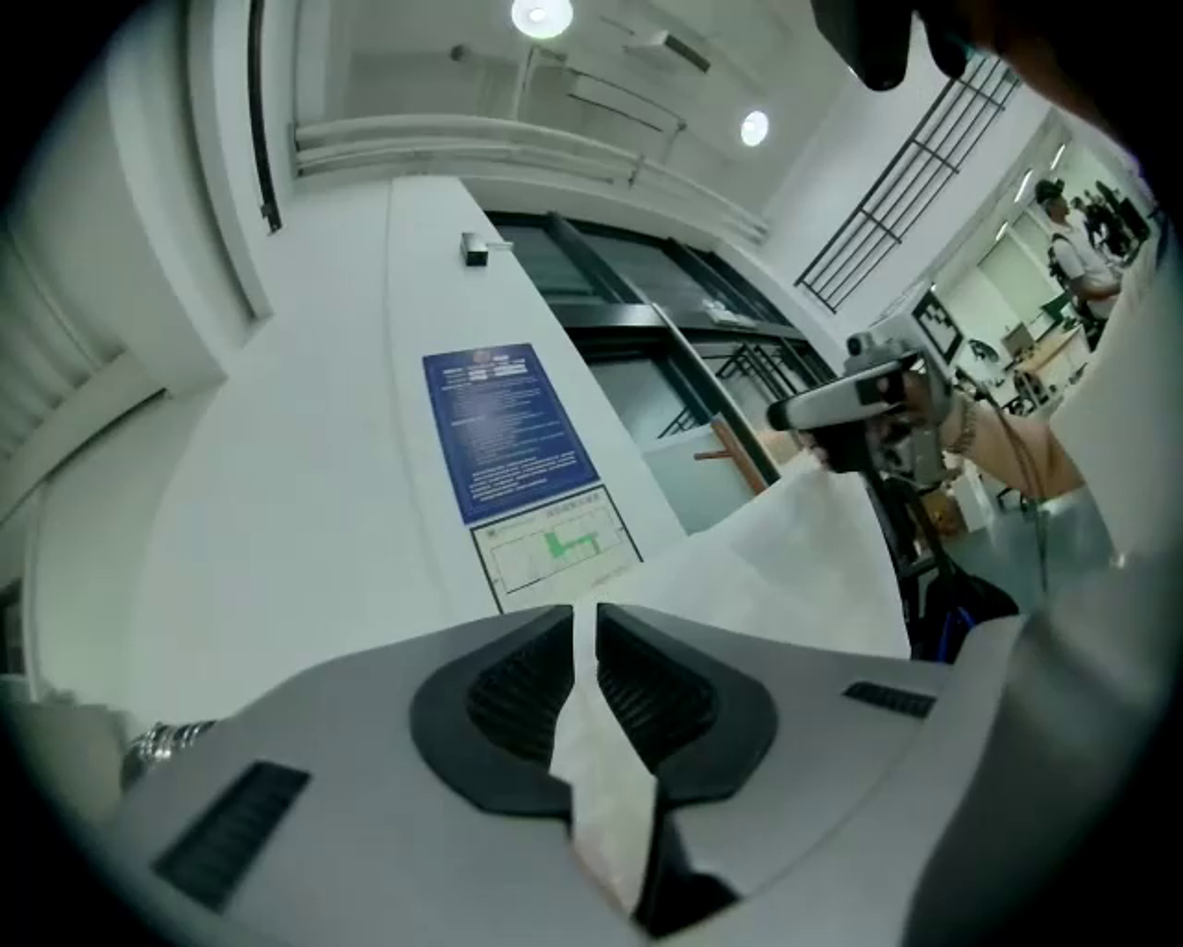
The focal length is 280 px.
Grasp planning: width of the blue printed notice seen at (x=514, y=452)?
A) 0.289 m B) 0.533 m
A
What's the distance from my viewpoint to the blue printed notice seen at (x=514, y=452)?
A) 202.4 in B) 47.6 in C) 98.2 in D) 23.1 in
D
